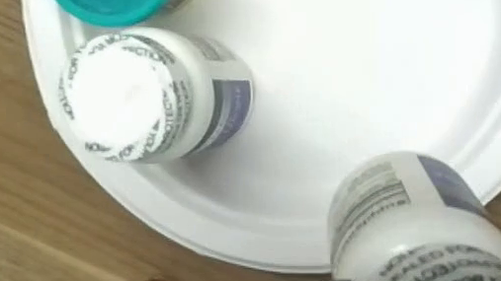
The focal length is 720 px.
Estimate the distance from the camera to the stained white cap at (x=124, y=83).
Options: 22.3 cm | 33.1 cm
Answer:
22.3 cm
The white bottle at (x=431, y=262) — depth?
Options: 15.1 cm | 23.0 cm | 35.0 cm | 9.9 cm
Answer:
15.1 cm
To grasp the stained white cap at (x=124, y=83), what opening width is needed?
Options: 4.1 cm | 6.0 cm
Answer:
4.1 cm
